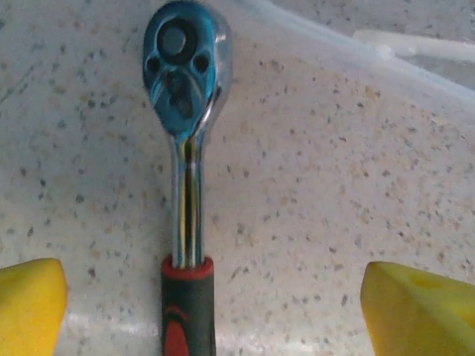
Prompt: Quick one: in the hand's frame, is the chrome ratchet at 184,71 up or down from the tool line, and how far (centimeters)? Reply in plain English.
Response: The up/down move of the end effector in its own frame that lines it up with the chrome ratchet at 184,71 is 3.8 cm up.

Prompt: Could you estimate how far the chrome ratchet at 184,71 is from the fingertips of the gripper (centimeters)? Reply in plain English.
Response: The chrome ratchet at 184,71 sits 6.0 cm from the gripper's fingertips.

